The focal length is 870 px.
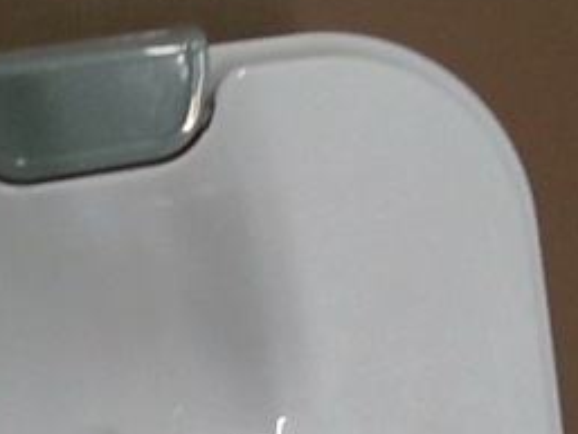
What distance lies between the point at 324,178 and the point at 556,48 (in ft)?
0.77

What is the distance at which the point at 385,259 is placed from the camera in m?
0.25

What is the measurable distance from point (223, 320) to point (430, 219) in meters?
0.07

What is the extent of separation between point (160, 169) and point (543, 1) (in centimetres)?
26.8

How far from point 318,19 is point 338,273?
0.20 meters

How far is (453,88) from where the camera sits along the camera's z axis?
0.832 feet

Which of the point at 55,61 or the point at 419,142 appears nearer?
the point at 55,61

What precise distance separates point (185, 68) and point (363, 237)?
6.6cm

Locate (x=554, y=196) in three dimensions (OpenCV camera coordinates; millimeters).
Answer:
(128, -9, 428)

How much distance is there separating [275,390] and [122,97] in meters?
0.09

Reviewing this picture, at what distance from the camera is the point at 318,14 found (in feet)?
1.34

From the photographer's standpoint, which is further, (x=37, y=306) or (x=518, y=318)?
(x=518, y=318)

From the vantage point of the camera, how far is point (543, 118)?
43.0 cm

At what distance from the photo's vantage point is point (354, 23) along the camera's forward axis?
41.3cm

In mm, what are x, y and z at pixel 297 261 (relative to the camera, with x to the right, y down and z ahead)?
(2, 13, 242)

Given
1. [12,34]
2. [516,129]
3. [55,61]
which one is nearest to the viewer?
[55,61]

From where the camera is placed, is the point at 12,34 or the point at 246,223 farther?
the point at 12,34

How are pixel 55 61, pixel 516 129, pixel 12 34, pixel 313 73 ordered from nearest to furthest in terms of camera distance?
pixel 55 61, pixel 313 73, pixel 12 34, pixel 516 129

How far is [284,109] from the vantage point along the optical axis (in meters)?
0.24

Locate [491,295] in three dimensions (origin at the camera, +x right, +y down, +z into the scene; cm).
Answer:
(5.9, 2.3, 25.5)

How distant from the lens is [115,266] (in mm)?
231

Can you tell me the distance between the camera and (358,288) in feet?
0.81

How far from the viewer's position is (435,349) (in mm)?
250
